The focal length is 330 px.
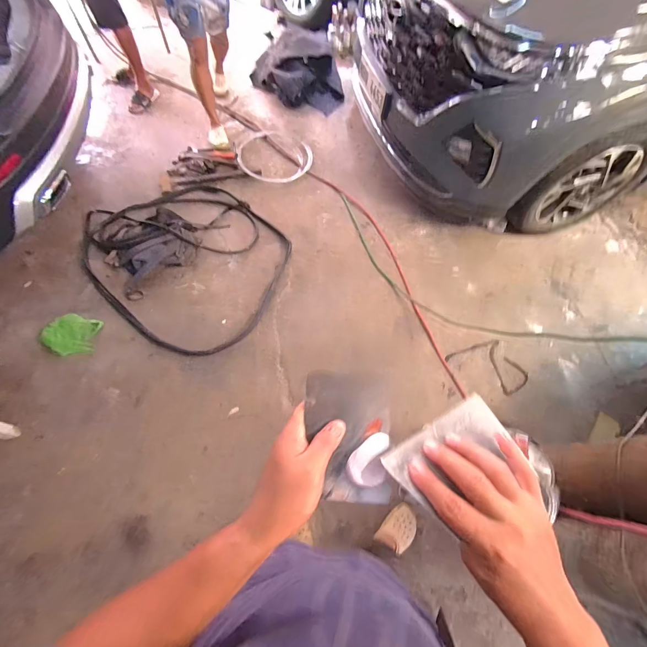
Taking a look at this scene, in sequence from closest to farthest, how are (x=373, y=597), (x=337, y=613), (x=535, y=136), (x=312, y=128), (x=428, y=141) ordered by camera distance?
(x=337, y=613) < (x=373, y=597) < (x=535, y=136) < (x=428, y=141) < (x=312, y=128)

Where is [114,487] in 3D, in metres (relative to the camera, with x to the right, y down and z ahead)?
(-0.870, 0.684, 1.362)

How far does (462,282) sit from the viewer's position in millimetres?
1846

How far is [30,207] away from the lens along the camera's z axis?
4.791 feet

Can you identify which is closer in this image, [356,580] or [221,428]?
[356,580]

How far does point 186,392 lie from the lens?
152.3 centimetres

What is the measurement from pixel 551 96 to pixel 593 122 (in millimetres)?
227

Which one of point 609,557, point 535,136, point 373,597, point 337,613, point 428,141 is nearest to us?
point 337,613

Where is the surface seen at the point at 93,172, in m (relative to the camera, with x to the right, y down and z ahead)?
(-1.515, -0.995, 2.156)

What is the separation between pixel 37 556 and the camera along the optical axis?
4.150 feet

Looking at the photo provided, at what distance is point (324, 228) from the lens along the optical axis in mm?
1962

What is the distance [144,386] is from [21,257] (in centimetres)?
101.2

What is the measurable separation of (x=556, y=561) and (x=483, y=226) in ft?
6.798

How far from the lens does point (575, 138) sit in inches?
59.12

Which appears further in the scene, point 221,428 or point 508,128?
point 508,128

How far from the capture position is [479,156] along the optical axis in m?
1.537

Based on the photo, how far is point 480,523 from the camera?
27.1 centimetres

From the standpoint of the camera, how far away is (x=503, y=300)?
1.821 m

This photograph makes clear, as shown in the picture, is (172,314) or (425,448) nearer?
(425,448)

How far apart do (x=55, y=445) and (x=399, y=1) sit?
2.607 meters

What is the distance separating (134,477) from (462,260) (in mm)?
1979

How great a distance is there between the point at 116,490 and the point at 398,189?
7.429ft

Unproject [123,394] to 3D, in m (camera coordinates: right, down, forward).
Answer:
(-0.920, 0.325, 1.500)
